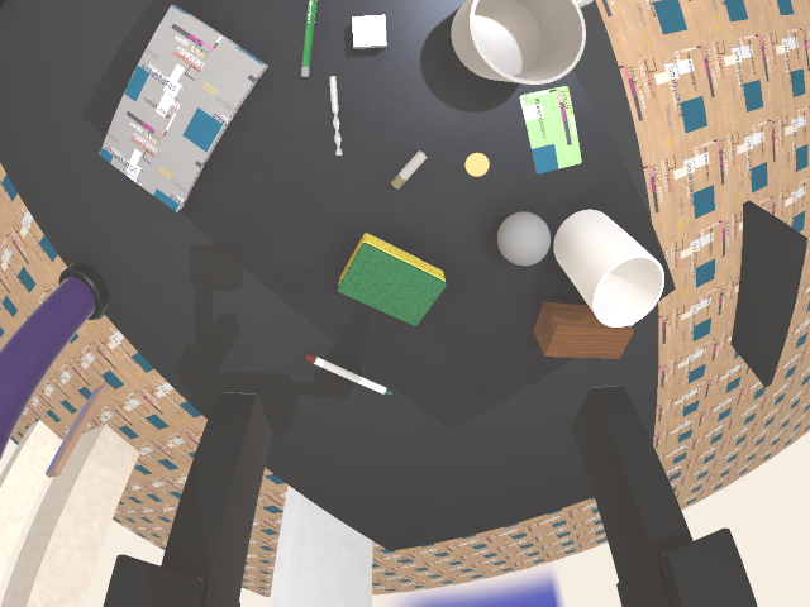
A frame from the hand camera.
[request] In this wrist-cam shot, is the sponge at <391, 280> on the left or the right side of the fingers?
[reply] left
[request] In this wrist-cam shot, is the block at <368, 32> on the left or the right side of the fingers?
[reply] left
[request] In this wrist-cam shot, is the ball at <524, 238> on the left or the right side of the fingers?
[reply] right
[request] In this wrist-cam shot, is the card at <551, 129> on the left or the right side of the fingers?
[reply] right
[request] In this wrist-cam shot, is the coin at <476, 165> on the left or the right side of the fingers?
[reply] right
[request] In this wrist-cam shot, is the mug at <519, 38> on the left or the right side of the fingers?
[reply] right
